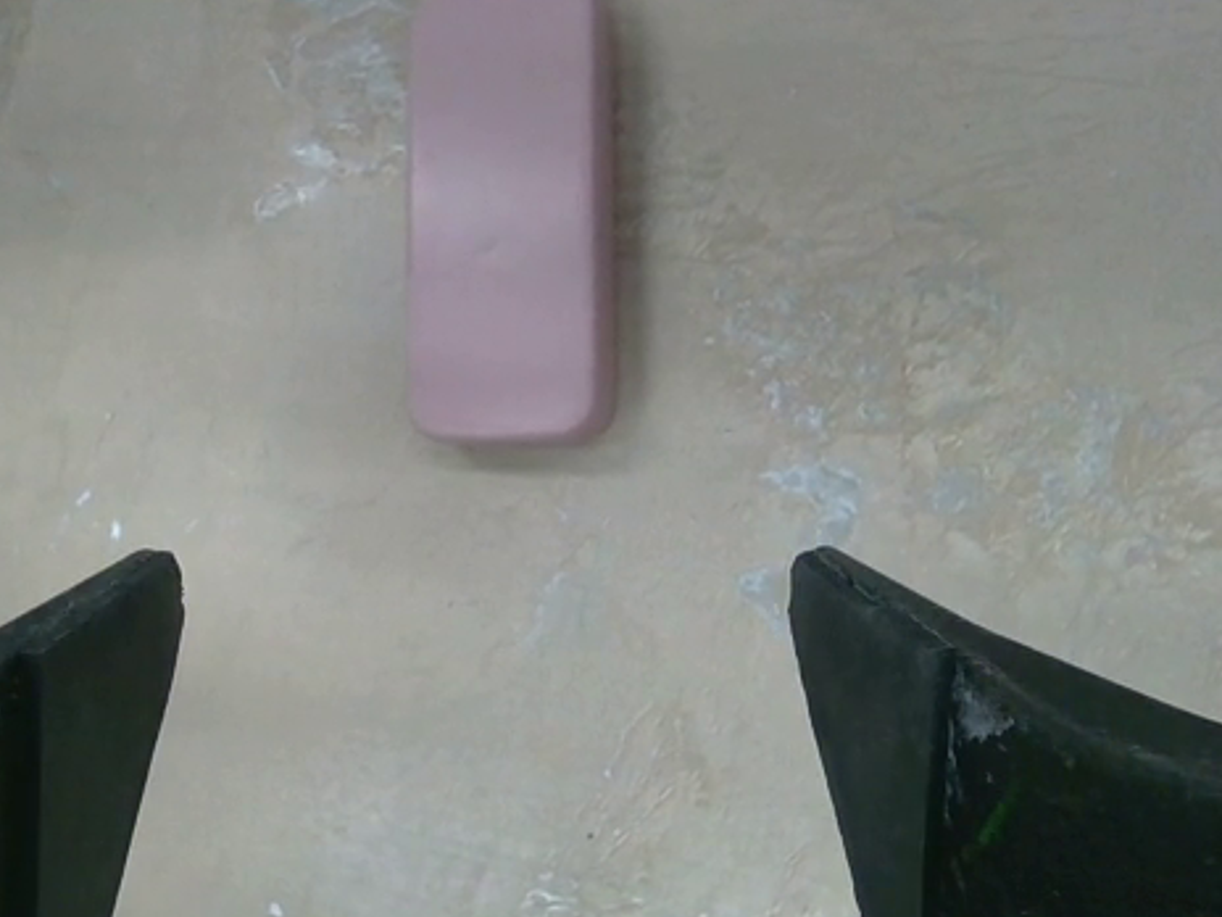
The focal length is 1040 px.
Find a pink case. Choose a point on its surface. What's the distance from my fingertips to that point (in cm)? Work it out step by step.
Where the fingertips would meet: pixel (483, 569), depth ~ 15.0 cm
Pink case: pixel (512, 135), depth ~ 35.0 cm
Forward = object depth - fingertip depth = 35.0 - 15.0 = 20.0 cm
Right of the fingertips ~ 0.8 cm
Down from the fingertips ~ -12.5 cm
Distance = sqrt(forward**2 + right**2 + down**2) = sqrt(20.0**2 + 0.8**2 + (-12.5)**2) = 23.6 cm
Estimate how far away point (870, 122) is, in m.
0.340
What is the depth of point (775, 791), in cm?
33.8
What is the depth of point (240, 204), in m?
0.420
